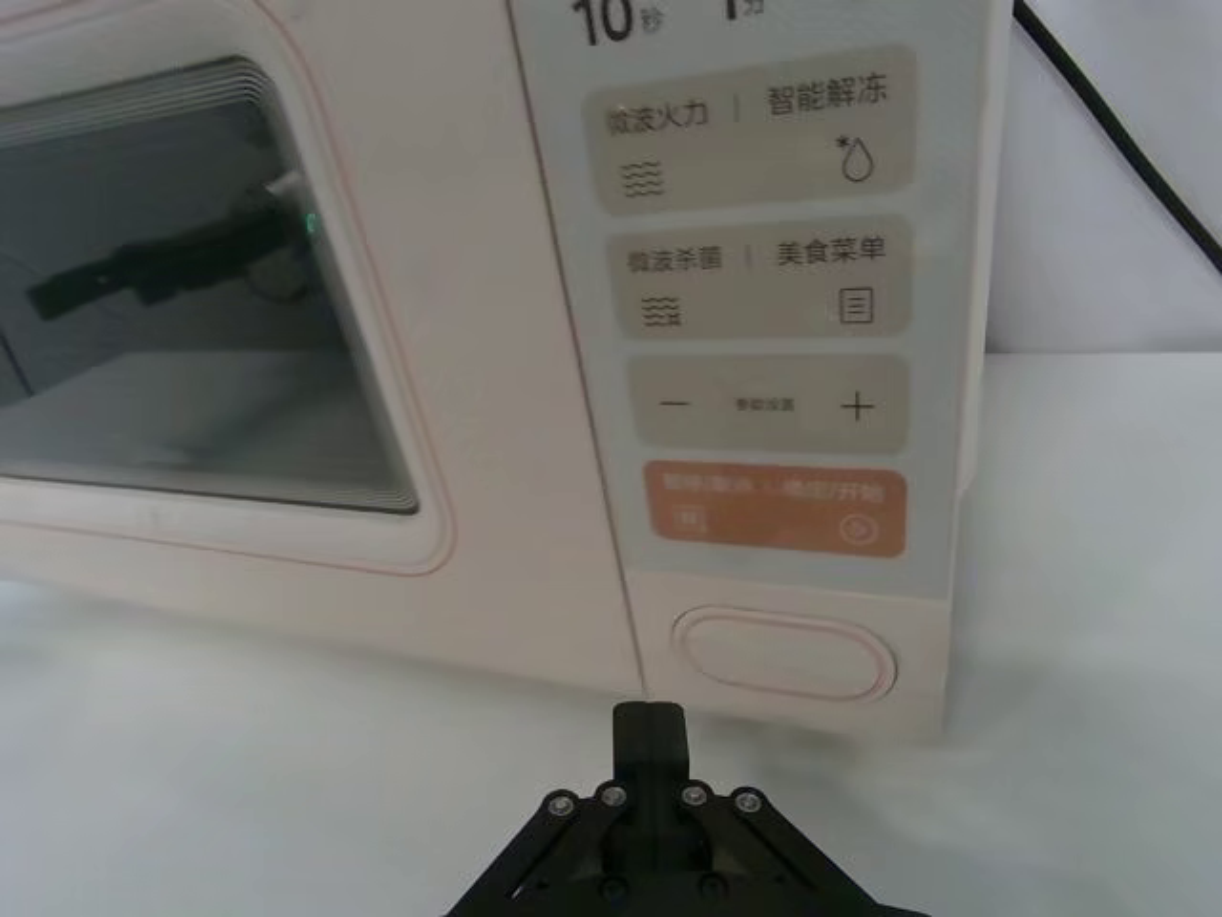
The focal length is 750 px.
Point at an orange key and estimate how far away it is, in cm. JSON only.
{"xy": [772, 511], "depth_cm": 17.2}
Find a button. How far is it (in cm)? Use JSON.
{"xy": [783, 652], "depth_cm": 19.3}
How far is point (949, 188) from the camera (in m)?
0.126
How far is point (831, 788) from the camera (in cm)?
20.6
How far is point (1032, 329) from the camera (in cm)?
41.9
